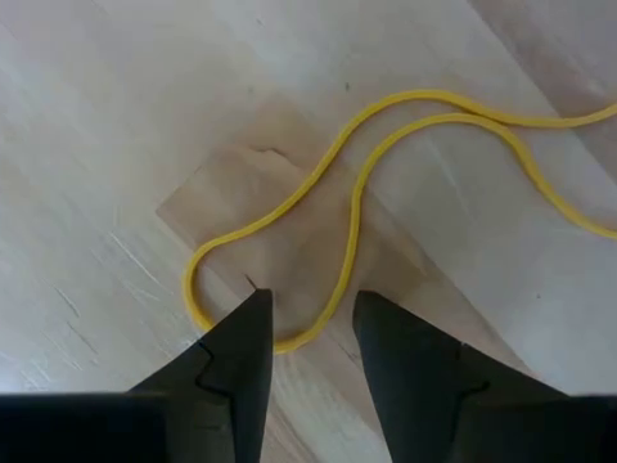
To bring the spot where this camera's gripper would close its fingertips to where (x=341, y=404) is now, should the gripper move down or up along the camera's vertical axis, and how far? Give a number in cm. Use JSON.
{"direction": "down", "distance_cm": 2.3}

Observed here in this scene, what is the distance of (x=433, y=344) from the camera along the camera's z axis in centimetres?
7.6

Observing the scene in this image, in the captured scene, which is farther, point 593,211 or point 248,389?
point 593,211

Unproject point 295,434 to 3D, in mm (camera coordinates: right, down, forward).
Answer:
(-4, 51, 104)

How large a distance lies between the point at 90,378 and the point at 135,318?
2.1 cm

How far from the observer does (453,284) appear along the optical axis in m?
0.097

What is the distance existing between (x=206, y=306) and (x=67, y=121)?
2.01 inches

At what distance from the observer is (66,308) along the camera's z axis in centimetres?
9.5

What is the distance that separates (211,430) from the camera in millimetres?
45

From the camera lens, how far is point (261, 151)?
3.50 inches

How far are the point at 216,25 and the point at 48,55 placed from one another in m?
0.036

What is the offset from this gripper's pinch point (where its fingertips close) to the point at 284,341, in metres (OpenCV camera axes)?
(-0.008, 0.006, -0.011)

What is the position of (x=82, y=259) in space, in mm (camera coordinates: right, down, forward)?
(-52, 6, 93)

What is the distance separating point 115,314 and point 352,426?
0.212ft

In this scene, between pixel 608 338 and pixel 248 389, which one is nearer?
pixel 248 389

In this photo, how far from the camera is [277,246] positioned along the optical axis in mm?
94

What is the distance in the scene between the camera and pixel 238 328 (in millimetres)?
80

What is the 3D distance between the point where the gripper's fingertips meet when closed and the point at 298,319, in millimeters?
13

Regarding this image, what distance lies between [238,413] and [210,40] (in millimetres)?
70

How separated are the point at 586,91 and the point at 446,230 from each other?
3.9cm

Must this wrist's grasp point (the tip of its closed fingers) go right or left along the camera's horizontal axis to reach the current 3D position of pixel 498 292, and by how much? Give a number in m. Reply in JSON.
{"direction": "right", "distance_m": 0.041}

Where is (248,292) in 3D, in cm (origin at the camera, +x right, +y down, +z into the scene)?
(-1.4, 1.4, 9.6)

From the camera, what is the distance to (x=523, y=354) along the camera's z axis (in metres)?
0.101

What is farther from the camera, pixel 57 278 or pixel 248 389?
pixel 57 278

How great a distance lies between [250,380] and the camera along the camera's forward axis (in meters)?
0.067
